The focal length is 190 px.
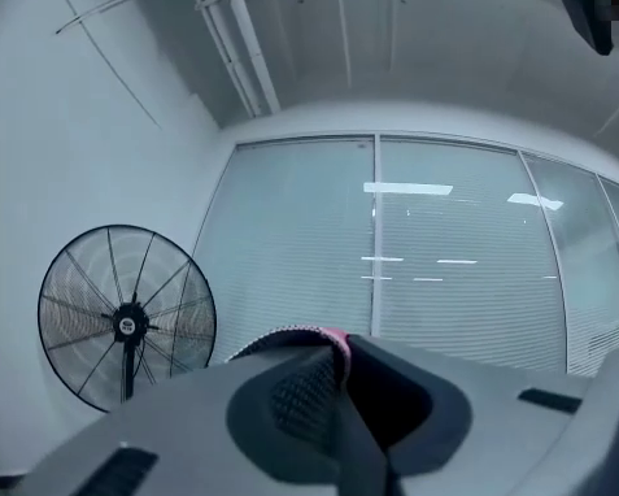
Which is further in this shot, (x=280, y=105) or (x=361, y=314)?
(x=280, y=105)

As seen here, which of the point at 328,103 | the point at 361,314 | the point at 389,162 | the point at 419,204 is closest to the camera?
the point at 361,314

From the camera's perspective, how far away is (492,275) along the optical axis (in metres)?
0.69

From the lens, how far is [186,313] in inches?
32.06

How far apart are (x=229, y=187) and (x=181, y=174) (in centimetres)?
38.2

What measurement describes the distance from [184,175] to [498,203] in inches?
79.81

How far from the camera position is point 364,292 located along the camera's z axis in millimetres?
831

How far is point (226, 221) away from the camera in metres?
1.16

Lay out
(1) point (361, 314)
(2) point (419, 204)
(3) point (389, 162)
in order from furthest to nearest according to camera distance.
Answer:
(3) point (389, 162) > (2) point (419, 204) > (1) point (361, 314)

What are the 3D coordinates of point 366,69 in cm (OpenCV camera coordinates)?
(50.8, -180.0, 149.4)

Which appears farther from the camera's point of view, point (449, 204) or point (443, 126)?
point (443, 126)

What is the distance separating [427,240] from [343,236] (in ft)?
1.36

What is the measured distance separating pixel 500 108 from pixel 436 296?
1860 mm

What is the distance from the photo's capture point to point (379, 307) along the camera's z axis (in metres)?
0.79

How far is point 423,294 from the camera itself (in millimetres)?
757

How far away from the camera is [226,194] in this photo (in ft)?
4.08

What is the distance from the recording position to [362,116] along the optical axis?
1.23m

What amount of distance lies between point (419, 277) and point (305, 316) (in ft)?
1.78

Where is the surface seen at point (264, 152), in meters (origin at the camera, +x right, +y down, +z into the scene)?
(-0.334, -0.670, 1.310)

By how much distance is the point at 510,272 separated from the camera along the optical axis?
66.2cm

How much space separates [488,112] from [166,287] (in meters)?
2.47

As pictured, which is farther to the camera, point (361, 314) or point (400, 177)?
point (400, 177)

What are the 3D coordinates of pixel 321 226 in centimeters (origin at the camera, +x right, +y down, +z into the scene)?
(5.8, -11.0, 99.8)
